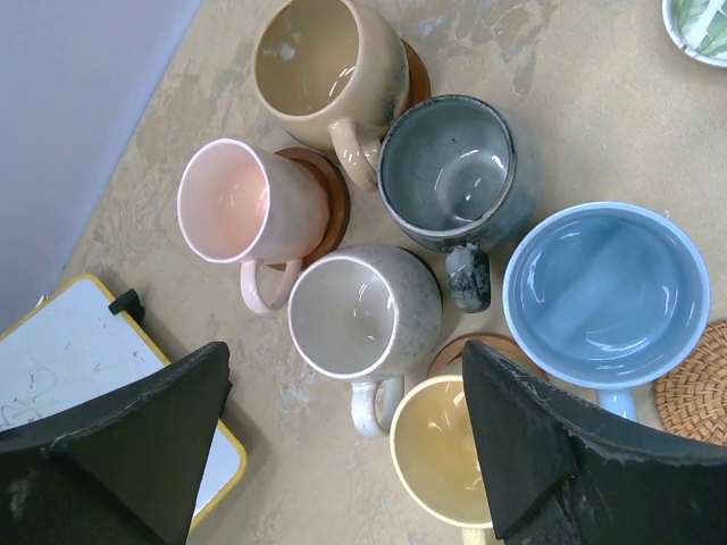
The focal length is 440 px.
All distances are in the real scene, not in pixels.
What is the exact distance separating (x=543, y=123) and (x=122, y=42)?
0.425 m

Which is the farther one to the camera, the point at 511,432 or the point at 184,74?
the point at 184,74

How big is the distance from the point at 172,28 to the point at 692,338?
1.764 feet

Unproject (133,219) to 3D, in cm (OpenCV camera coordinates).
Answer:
(-26.7, -6.4, 49.8)

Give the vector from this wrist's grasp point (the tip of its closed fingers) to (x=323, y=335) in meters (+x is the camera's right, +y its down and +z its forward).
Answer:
(-0.024, 0.016, 0.157)

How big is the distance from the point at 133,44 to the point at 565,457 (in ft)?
1.807

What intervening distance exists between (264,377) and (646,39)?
1.298ft

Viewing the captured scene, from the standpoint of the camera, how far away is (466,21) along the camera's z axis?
0.332 metres

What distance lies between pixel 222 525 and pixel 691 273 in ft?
1.499

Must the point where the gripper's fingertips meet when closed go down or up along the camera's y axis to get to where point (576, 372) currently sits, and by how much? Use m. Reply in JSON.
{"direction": "down", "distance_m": 0.025}

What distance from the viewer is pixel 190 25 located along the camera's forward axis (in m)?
0.459

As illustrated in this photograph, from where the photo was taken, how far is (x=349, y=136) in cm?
28.0

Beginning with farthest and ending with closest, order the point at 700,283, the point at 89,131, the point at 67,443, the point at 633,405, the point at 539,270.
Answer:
1. the point at 89,131
2. the point at 539,270
3. the point at 633,405
4. the point at 700,283
5. the point at 67,443

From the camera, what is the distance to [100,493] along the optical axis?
7.5cm

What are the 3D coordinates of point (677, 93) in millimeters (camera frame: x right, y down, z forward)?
(193, -115, 274)

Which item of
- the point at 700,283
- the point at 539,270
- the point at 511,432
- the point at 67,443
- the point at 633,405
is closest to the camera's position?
the point at 67,443

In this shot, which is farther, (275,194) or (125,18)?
(125,18)

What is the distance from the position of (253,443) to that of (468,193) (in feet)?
0.996

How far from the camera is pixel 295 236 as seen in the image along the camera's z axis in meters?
0.334

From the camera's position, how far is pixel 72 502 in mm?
68

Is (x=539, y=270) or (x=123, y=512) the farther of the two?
(x=539, y=270)

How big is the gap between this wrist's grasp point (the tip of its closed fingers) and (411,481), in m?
0.137

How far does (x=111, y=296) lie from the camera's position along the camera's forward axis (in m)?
0.477

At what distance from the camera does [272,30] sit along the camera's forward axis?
0.960 feet

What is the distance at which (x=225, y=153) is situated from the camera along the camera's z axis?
319mm

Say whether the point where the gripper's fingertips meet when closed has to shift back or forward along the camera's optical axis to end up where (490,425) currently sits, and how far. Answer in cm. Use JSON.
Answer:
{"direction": "back", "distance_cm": 3.4}

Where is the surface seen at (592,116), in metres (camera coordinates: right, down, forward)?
(0.150, -0.108, 0.295)
